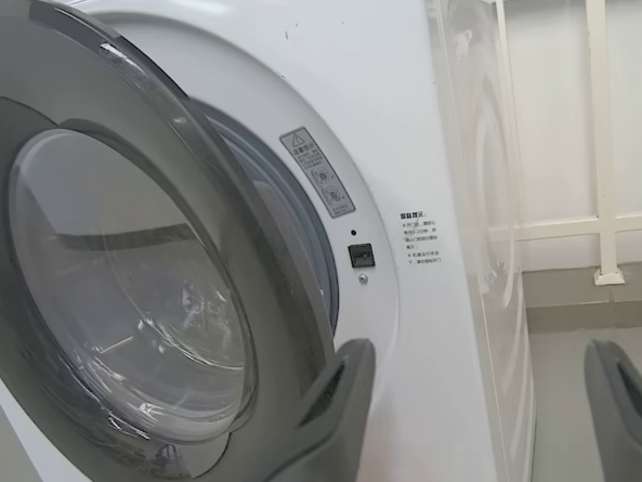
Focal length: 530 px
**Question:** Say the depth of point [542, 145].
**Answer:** 118.3 centimetres

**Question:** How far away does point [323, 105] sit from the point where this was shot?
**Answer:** 44.1 centimetres

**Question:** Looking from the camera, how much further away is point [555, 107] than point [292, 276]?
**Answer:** 76.8 centimetres

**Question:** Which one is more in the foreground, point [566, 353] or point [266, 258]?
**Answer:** point [266, 258]

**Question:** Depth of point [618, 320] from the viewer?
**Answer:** 108.4 centimetres

